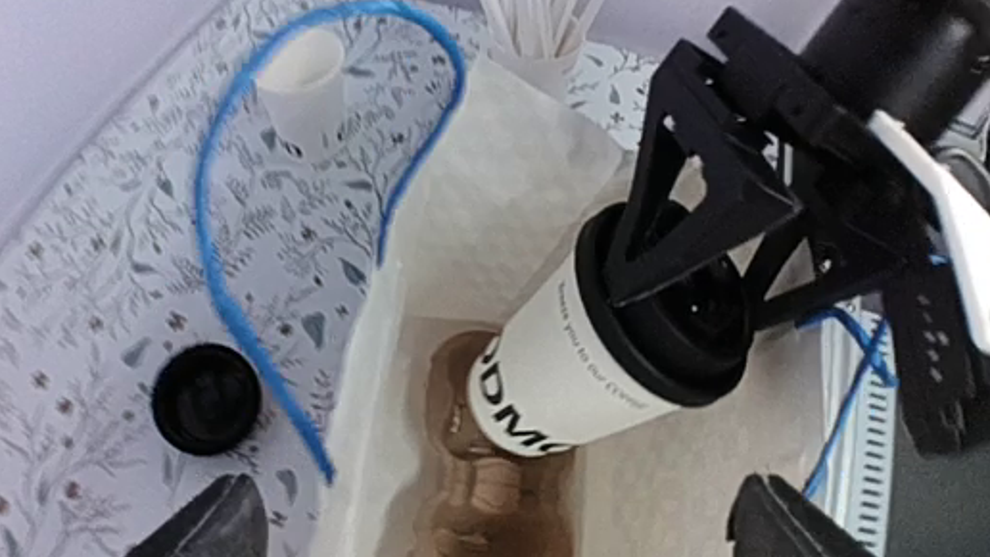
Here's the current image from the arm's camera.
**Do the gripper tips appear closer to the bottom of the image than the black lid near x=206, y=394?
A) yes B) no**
A) yes

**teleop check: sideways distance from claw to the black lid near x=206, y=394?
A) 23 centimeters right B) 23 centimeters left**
B) 23 centimeters left

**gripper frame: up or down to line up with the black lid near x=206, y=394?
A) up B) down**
B) down

